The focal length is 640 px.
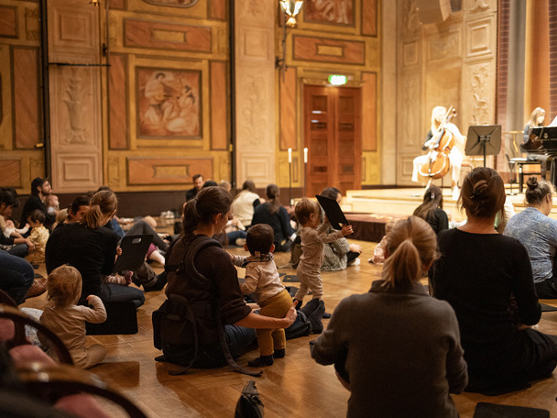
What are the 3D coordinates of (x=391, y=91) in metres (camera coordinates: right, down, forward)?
(2.55, -2.66, 14.53)

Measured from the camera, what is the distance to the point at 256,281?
3.62 metres

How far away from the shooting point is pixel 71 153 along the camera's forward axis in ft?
37.7

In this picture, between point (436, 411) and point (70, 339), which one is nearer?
point (436, 411)

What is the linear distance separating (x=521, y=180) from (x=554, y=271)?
5.66 metres

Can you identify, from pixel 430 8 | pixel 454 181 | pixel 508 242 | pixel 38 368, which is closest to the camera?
pixel 38 368

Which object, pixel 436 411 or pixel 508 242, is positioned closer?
pixel 436 411

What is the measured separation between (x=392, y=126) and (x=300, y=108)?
239cm

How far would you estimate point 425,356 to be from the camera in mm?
1941

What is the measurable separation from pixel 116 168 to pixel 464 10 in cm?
744

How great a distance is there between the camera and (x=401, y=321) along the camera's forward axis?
194 cm

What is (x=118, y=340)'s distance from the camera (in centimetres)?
419

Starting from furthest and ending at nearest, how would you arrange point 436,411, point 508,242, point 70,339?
point 70,339 > point 508,242 > point 436,411

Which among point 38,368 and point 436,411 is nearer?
point 38,368

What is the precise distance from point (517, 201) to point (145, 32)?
722 centimetres

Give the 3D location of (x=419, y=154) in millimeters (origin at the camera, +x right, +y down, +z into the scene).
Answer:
(3069, -1190, 14067)

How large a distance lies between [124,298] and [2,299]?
2365 mm

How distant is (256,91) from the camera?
12.9 metres

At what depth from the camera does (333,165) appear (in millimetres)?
14031

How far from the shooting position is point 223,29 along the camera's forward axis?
12634mm

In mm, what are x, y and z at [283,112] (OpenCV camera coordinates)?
(104, -1996, 13290)

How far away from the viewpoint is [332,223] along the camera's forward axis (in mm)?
4448

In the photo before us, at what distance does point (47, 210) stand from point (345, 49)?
25.7 feet
